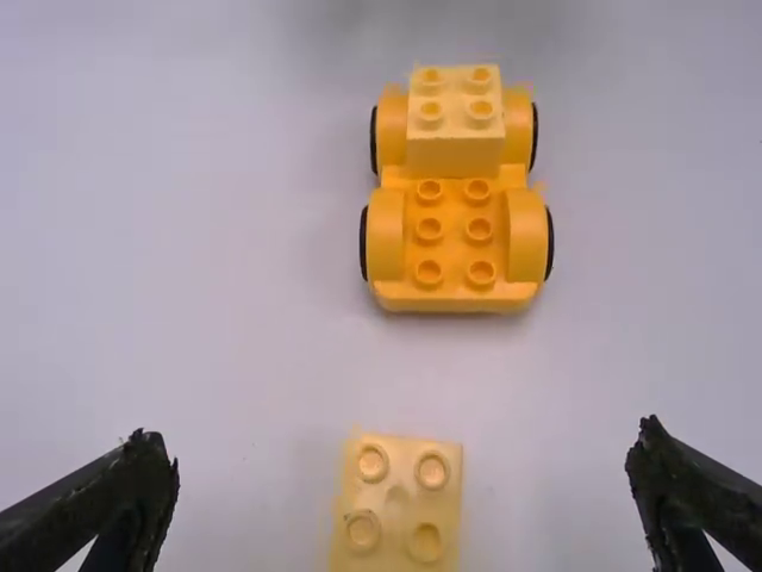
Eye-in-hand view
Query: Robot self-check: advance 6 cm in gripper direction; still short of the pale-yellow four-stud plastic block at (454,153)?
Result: Yes
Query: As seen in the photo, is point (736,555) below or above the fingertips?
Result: Below
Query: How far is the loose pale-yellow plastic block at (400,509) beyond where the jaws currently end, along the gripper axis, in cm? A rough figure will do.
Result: 1
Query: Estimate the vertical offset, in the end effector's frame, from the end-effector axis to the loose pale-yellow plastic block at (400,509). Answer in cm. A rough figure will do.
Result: down by 3
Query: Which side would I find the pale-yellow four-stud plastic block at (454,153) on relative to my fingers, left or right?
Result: right
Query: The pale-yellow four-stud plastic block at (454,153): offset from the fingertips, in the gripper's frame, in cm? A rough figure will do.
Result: right by 2, up by 5, forward by 9
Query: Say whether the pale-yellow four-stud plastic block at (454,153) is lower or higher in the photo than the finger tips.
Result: Higher
